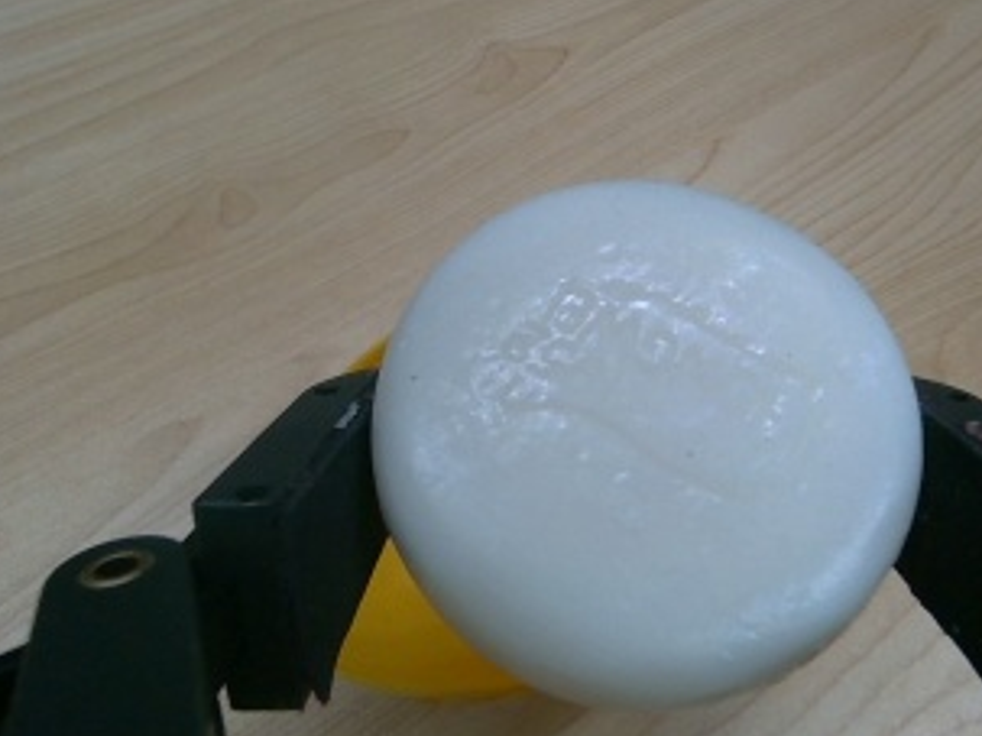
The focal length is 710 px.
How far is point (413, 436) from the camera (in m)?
0.076
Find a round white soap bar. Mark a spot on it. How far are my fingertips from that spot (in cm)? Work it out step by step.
Where the fingertips would meet: pixel (620, 423), depth ≈ 11.4 cm
Round white soap bar: pixel (649, 445), depth ≈ 7.4 cm
Ahead = object depth - fingertip depth = 7.4 - 11.4 = -4.0 cm
Right of the fingertips ≈ 0.0 cm
Down from the fingertips ≈ 0.0 cm
Straight-line distance = sqrt(ahead^2 + right^2 + down^2) = sqrt((-4.0)^2 + 0.0^2 + 0.0^2) = 4.0 cm
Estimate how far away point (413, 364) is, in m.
0.079
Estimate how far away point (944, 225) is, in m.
0.228
